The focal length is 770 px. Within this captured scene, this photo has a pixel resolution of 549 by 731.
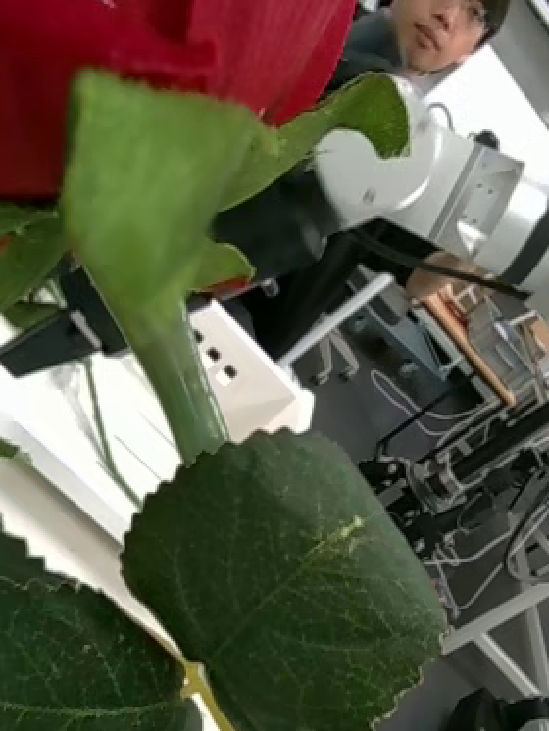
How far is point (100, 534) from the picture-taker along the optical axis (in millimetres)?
606

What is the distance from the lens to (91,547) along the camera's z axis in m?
0.586

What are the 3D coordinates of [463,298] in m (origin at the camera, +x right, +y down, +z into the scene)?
(0.792, -0.273, 3.238)

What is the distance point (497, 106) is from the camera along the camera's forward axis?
109.59 inches

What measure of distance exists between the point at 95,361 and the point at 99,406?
6.1 centimetres

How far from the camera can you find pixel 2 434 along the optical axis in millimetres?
561

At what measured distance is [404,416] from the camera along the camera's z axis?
4.240 meters

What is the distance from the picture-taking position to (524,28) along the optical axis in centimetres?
479.8

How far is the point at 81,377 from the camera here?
702mm

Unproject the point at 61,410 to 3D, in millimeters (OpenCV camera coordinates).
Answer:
(-179, 40, 657)

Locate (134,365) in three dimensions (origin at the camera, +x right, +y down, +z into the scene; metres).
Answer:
(-0.141, 0.002, 0.792)

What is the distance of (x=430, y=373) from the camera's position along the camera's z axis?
454.8 cm

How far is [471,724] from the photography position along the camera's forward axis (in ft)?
7.294
